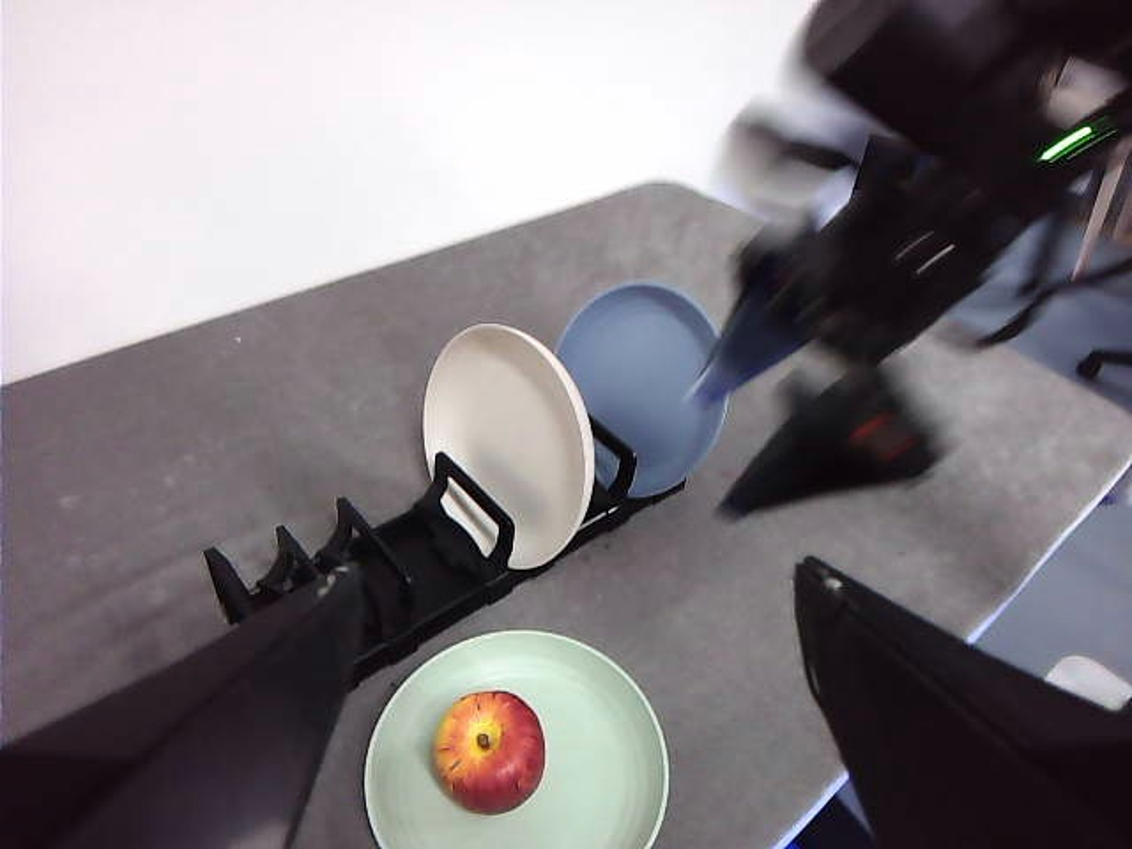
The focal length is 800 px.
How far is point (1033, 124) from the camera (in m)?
0.277
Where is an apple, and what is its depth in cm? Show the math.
Location: (489, 747)
Endpoints: (434, 752), (543, 752)
Size in pixels = 543 - 434 = 109 px
Physical size ~ 6.9 cm
Distance from the camera = focal length * physical size / size in pixels = 800 * 6.9 / 109 = 50.6 cm
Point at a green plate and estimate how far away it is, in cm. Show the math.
Location: (598, 796)
Endpoints: (372, 740), (662, 740)
Size in pixels = 662 - 372 = 290 px
Physical size ~ 19.9 cm
Distance from the camera = focal length * physical size / size in pixels = 800 * 19.9 / 290 = 54.9 cm
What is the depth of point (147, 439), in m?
0.763
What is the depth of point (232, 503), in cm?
71.3
